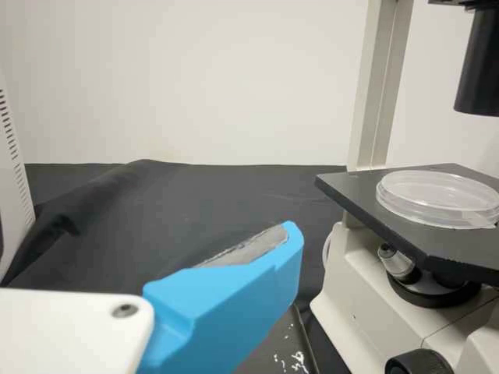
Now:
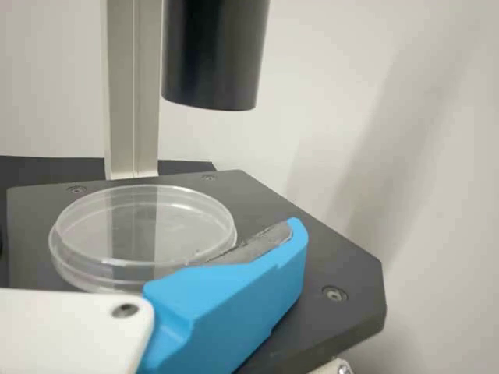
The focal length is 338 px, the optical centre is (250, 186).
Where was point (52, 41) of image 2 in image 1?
[260, 101]
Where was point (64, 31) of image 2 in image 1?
[269, 93]
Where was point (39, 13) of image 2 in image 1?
[254, 81]
